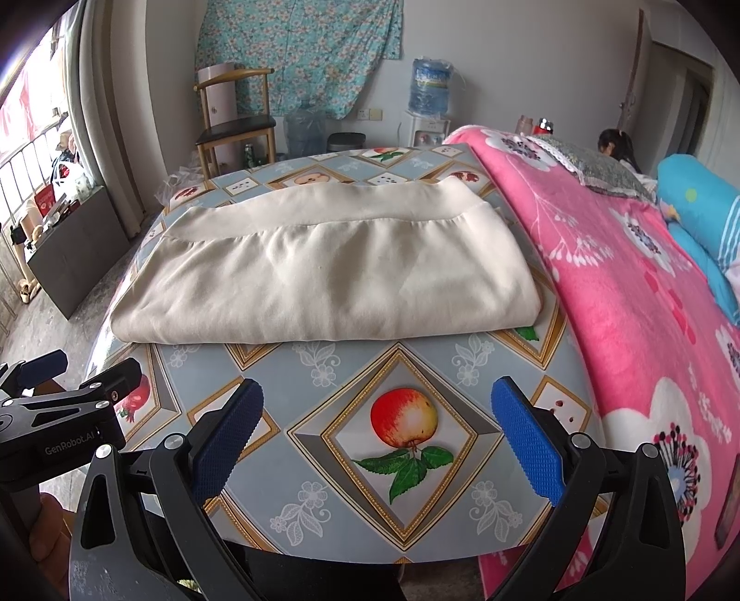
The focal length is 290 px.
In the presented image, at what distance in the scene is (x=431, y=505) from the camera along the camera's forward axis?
171 millimetres

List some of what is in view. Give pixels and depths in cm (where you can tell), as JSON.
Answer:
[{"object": "cream garment", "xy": [324, 273], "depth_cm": 25.9}, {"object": "pink flowered blanket", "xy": [625, 287]}, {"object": "person", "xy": [615, 144]}, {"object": "table", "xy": [324, 370], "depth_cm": 24.5}]

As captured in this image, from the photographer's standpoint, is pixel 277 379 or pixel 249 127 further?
pixel 249 127

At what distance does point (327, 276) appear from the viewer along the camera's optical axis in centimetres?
25.8

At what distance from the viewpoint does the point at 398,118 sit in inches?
65.30

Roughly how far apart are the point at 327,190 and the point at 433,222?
0.485 feet

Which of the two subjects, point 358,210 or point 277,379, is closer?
point 277,379

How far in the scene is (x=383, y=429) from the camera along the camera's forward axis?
212mm

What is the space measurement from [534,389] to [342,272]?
216mm

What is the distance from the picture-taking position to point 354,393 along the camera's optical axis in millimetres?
232

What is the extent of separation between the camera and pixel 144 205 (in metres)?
1.238

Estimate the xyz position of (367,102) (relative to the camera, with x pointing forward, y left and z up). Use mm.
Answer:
(1553, 68, 1336)

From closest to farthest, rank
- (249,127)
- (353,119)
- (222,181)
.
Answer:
(222,181) < (249,127) < (353,119)

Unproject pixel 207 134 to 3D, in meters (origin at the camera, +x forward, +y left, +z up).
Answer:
(1.031, 0.839, 0.830)

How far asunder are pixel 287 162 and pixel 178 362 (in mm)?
496

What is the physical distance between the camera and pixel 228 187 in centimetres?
48.4

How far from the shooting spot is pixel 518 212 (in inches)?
17.68

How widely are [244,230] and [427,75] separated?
5.364 feet
